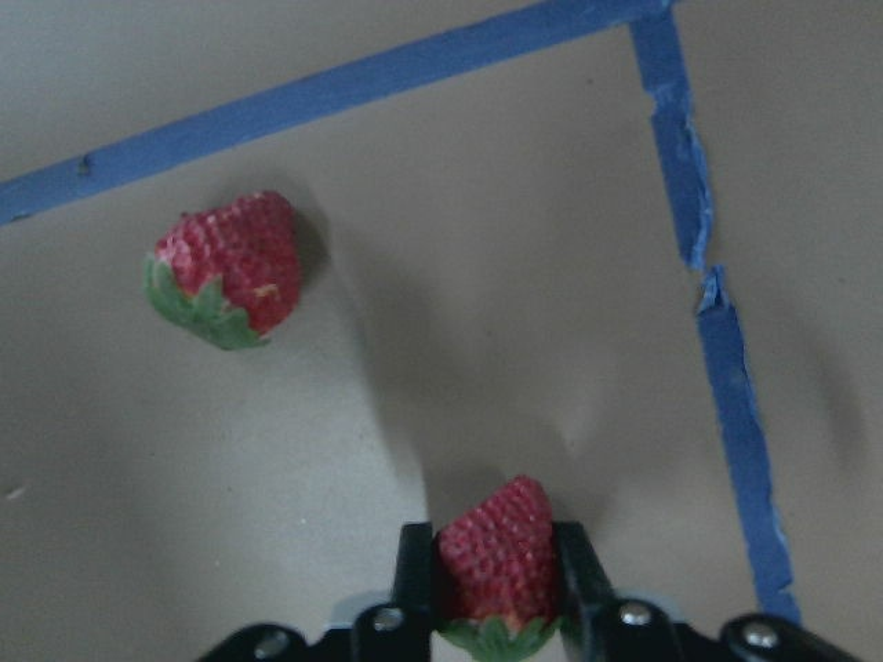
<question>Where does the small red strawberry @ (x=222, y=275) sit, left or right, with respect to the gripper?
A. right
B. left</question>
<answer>B. left</answer>
